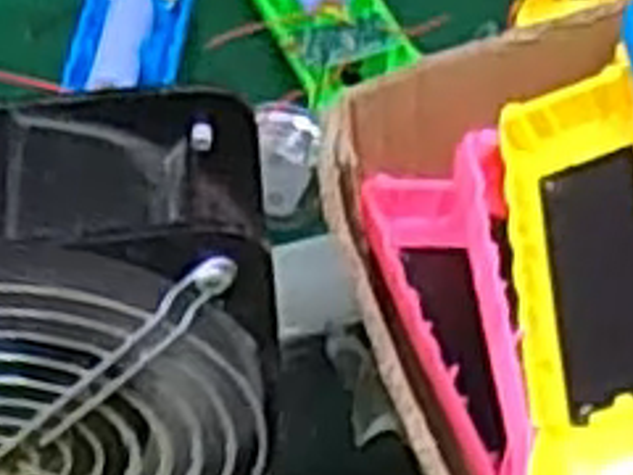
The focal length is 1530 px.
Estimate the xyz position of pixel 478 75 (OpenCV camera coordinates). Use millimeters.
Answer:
(50, -50, 483)

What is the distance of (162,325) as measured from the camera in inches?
14.02

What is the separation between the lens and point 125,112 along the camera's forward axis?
15.11 inches

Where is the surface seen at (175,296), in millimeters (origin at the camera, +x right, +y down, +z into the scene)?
(-33, 14, 352)

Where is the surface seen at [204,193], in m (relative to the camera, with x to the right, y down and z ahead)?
(-0.029, -0.011, 0.395)

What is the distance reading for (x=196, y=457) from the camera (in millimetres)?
398

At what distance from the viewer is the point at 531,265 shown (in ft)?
1.41

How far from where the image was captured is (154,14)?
2.002ft

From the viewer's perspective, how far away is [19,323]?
356mm

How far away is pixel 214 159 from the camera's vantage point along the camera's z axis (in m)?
0.39

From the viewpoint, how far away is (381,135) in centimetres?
48.3

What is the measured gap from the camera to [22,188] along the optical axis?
1.162ft
